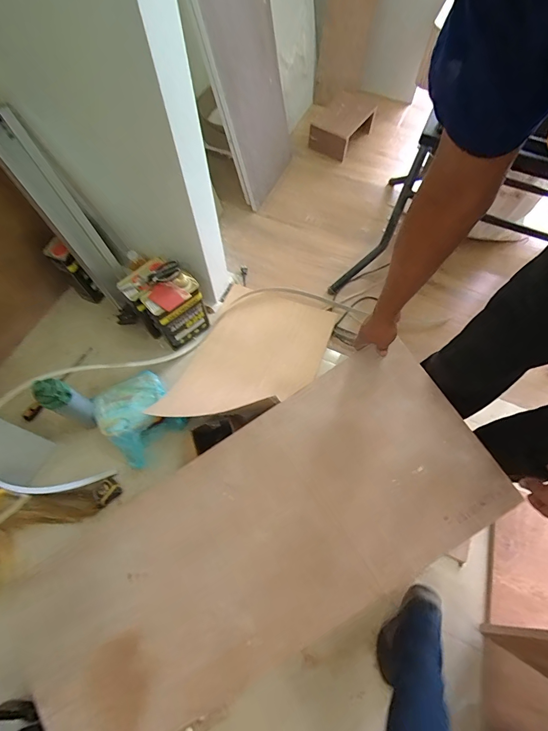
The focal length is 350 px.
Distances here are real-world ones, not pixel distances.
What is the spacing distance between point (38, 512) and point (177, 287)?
0.742m

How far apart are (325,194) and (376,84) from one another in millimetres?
539

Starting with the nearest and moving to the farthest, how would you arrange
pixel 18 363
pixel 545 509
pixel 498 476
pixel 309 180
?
pixel 545 509, pixel 498 476, pixel 18 363, pixel 309 180

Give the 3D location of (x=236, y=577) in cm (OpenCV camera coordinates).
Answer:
(-7.6, 42.8, 70.5)

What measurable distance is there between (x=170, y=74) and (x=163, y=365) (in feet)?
2.575

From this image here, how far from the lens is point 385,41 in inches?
57.50

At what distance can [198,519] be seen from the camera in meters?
0.720

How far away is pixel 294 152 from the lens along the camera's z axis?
1572 millimetres

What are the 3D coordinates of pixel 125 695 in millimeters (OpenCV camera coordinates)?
(-288, 639, 676)

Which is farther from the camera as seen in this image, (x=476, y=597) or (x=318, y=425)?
(x=476, y=597)

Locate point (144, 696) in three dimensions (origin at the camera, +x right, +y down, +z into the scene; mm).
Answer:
(-249, 637, 671)

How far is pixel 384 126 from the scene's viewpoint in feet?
5.305

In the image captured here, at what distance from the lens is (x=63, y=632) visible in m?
0.717

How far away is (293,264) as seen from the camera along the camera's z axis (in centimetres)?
144.3

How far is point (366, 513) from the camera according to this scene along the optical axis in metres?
0.680

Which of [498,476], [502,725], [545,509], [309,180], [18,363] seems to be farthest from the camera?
[309,180]

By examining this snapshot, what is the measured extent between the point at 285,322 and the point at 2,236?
3.055 ft

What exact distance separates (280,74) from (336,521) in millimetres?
1629

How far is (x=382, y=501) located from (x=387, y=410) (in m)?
0.179

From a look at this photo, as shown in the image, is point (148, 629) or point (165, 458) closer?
point (148, 629)

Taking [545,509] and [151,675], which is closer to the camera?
[545,509]

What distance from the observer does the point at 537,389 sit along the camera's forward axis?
1177mm

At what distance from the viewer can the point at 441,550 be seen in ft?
2.175
